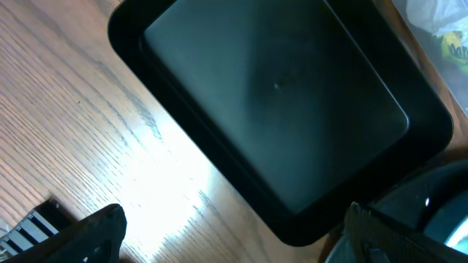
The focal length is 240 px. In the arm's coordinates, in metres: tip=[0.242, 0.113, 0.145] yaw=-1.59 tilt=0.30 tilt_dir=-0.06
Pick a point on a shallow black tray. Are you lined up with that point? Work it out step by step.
Shallow black tray: at (384, 126)
Spot straight below the gripper: (233, 141)
Error right in the picture: about 0.159 m
Error up in the picture: about 0.017 m
Picture right, in the arm's axes = (cos(yaw), sin(yaw)) = (cos(-1.59), sin(-1.59)) = (-0.019, -1.000)
Picture up, in the arm's axes = (-sin(yaw), cos(yaw)) = (1.000, -0.019)
Move = error right * picture right + error up * picture up = 0.159 * (-0.019, -1.000) + 0.017 * (1.000, -0.019) = (0.014, -0.159) m
Target = tip + move = (0.242, 0.113) + (0.014, -0.159) = (0.256, -0.046) m
Distance to move = sqrt(0.014^2 + (-0.159)^2) = 0.160 m
Lined up (within 0.02 m)? 0.160 >= 0.02, so no
